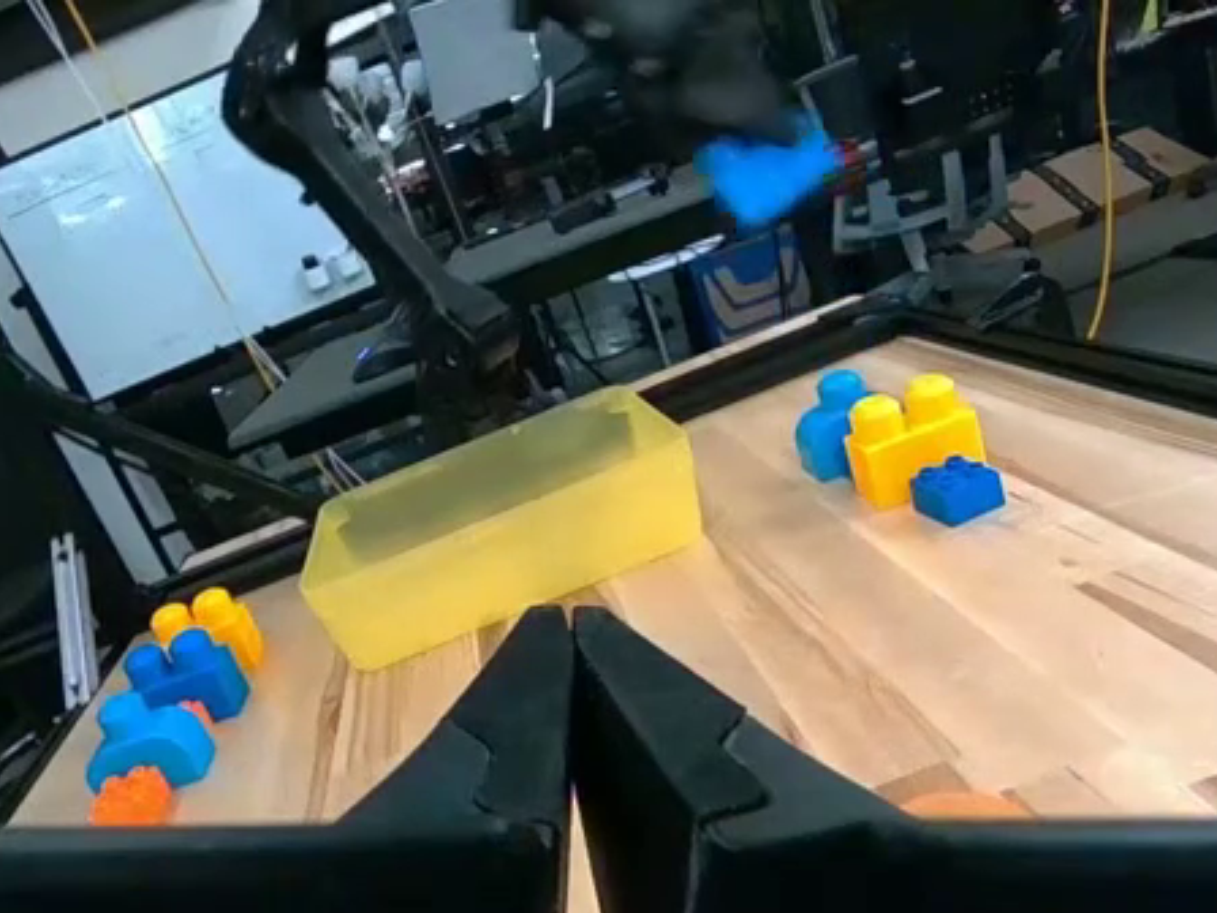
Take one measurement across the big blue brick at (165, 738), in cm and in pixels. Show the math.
Real size ≈ 5.8 cm
Endpoints: (104, 743), (210, 736)
Apparent size = √((210 - 104)² + (743 - 736)²) = 106 px
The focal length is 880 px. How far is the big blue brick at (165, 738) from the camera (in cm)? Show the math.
Depth = focal length × real size / apparent size = 880 × 5.8 / 106 = 48.2 cm
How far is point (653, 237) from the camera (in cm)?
110.4
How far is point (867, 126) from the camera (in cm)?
232.5
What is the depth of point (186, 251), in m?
2.829
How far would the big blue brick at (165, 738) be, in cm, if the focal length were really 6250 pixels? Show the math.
Depth = focal length × real size / apparent size = 6250 × 5.8 / 106 = 342.0 cm
